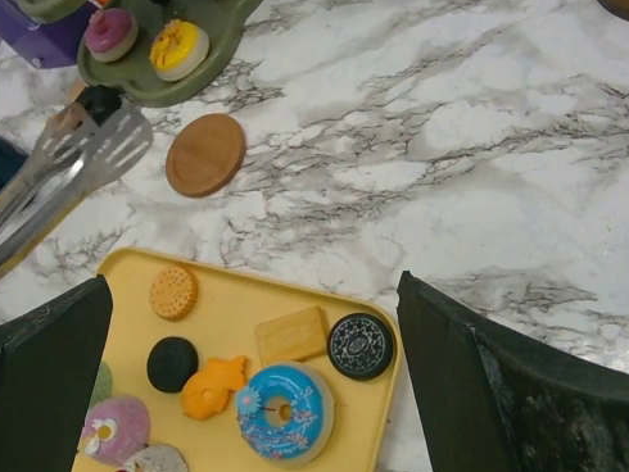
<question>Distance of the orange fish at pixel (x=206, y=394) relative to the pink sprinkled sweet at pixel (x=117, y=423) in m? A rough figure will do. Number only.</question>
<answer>0.08</answer>
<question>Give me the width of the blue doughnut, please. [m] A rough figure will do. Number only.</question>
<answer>0.06</answer>
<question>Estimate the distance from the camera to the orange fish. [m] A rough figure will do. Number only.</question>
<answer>0.39</answer>
